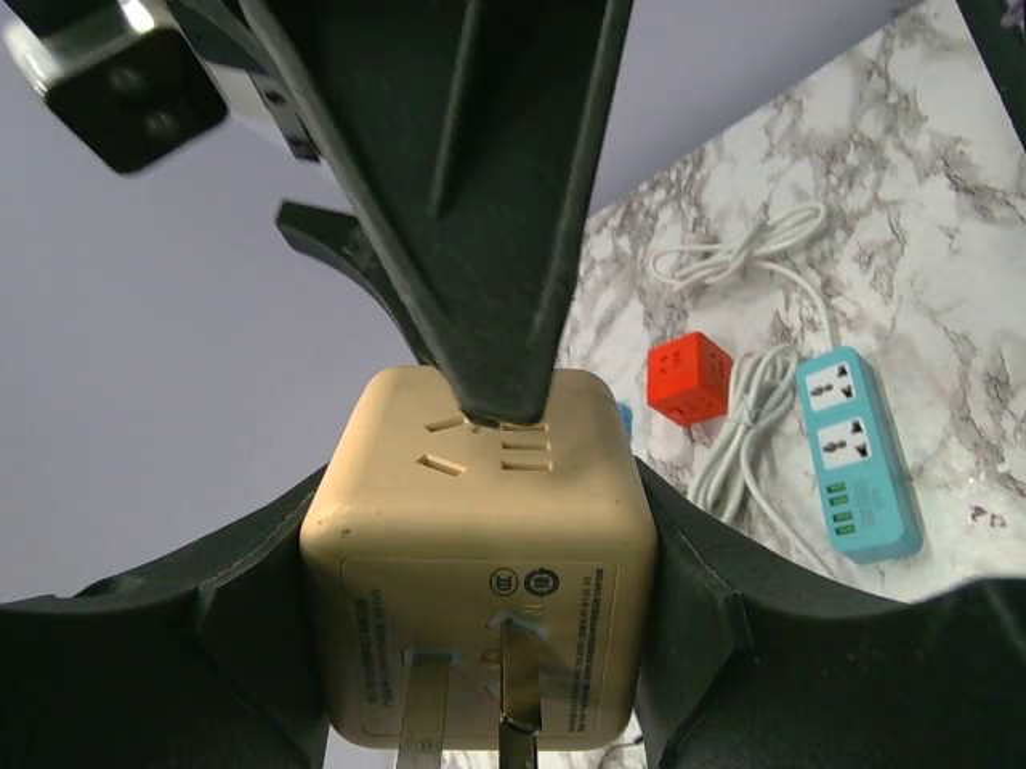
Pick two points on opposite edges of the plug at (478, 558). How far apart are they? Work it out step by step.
Real span: about 5.3 cm
Edges: (303, 558), (653, 558)
Span in the image = 653 - 303 = 350 px
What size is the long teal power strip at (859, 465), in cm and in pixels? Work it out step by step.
Real span: about 16.2 cm
Edges: (835, 350), (880, 559)
Span in the image = sqrt((880 - 835)^2 + (559 - 350)^2) = 214 px
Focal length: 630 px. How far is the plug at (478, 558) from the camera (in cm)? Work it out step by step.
Depth = focal length * real span / span in the image = 630 * 5.3 / 350 = 9.5 cm
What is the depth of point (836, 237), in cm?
57.4
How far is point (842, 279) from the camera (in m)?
0.548
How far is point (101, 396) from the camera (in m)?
0.632
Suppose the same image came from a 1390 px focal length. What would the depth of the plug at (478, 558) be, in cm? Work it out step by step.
Depth = focal length * real span / span in the image = 1390 * 5.3 / 350 = 21.0 cm
